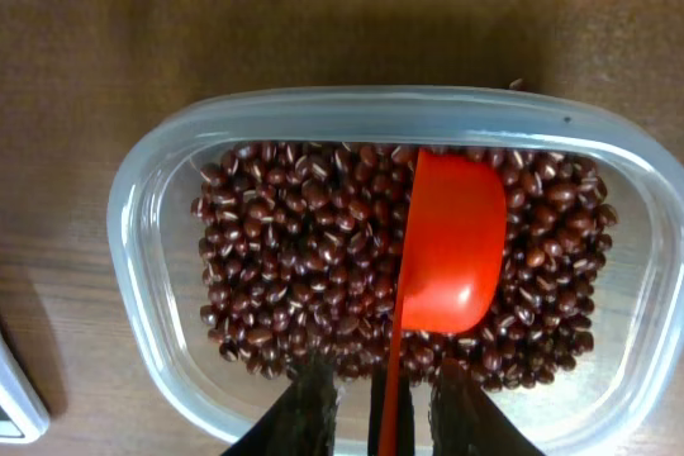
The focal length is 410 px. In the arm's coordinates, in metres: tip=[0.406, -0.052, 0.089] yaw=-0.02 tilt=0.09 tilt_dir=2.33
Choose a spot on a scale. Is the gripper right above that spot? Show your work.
Scale: at (17, 412)
Where the gripper would land: (398, 280)
Offset right in the picture ~ -0.218 m
Offset up in the picture ~ -0.116 m
Picture right, in the arm's axes = (cos(yaw), sin(yaw)) = (cos(-0.02), sin(-0.02)) = (1.000, -0.020)
Picture up, in the arm's axes = (-sin(yaw), cos(yaw)) = (0.020, 1.000)
Move = offset right * picture right + offset up * picture up = -0.218 * (1.000, -0.020) + (-0.116) * (0.020, 1.000) = (-0.220, -0.112) m
Goal = tip + move = (0.406, -0.052) + (-0.220, -0.112) = (0.186, -0.164) m
Length of the move = sqrt((-0.220)**2 + (-0.112)**2) = 0.247 m
Lined up (within 0.02 m)? 0.247 >= 0.02, so no
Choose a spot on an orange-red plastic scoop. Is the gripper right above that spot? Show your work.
Orange-red plastic scoop: at (456, 221)
Where the gripper would land: (398, 280)
Offset right in the picture ~ 0.016 m
Offset up in the picture ~ 0.027 m
Picture right, in the arm's axes = (cos(yaw), sin(yaw)) = (cos(-0.02), sin(-0.02)) = (1.000, -0.020)
Picture up, in the arm's axes = (-sin(yaw), cos(yaw)) = (0.020, 1.000)
Move = offset right * picture right + offset up * picture up = 0.016 * (1.000, -0.020) + 0.027 * (0.020, 1.000) = (0.017, 0.027) m
Goal = tip + move = (0.406, -0.052) + (0.017, 0.027) = (0.423, -0.025) m
Length of the move = sqrt(0.017**2 + 0.027**2) = 0.032 m
Lined up (within 0.02 m)? 0.032 >= 0.02, so no
